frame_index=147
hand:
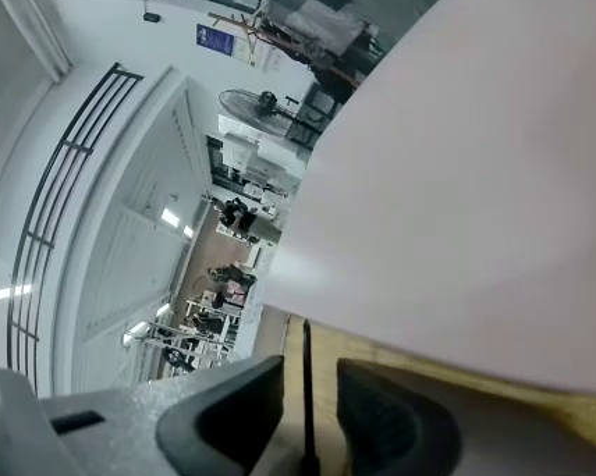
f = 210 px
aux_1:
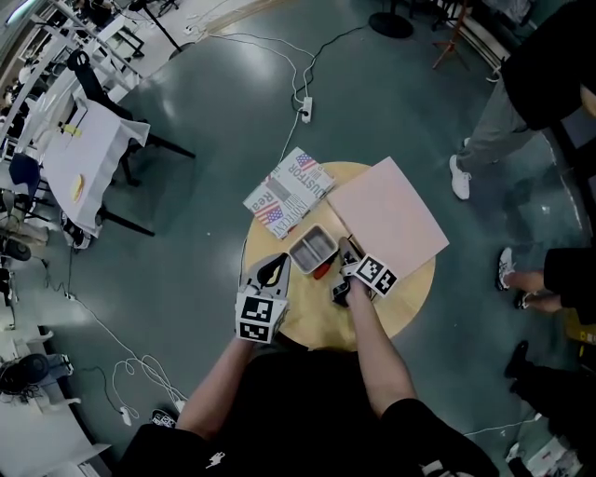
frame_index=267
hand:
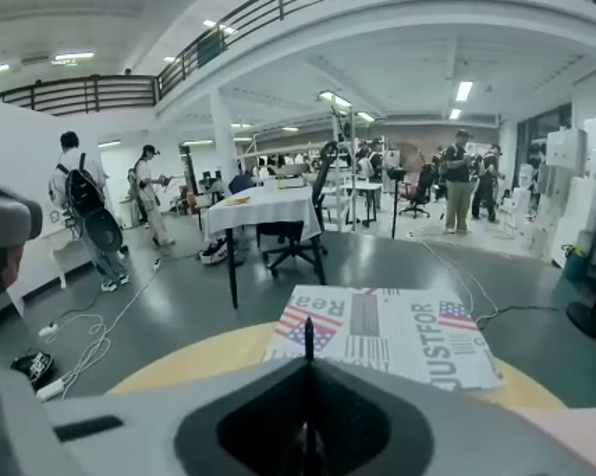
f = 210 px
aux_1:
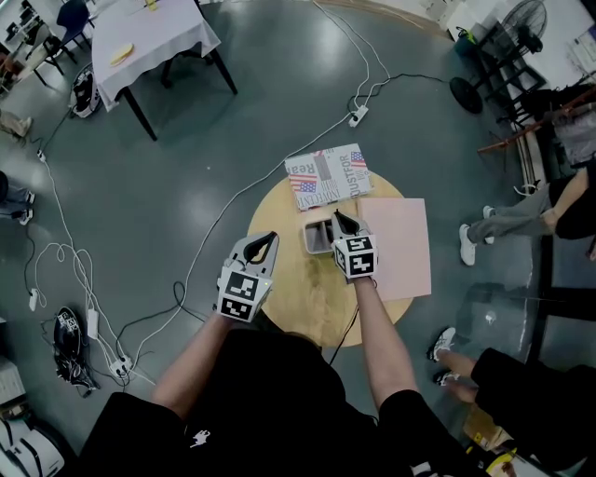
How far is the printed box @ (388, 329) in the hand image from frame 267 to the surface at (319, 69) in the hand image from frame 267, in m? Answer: roughly 3.75 m
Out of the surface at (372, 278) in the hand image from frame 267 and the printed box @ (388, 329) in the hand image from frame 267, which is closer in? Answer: the printed box @ (388, 329) in the hand image from frame 267
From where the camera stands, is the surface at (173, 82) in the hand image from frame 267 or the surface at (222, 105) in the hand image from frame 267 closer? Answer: the surface at (222, 105) in the hand image from frame 267
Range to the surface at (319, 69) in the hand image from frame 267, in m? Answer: roughly 2.81 m
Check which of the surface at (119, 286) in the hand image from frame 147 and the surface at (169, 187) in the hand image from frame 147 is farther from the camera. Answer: the surface at (169, 187) in the hand image from frame 147
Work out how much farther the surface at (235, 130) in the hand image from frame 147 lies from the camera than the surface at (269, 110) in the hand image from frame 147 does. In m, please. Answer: roughly 1.04 m
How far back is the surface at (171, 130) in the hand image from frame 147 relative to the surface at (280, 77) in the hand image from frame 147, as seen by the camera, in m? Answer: roughly 1.11 m
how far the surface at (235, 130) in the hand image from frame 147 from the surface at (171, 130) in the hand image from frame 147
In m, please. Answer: roughly 1.45 m
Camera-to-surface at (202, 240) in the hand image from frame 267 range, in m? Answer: roughly 3.25 m
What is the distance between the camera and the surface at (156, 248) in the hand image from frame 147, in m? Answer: roughly 4.31 m
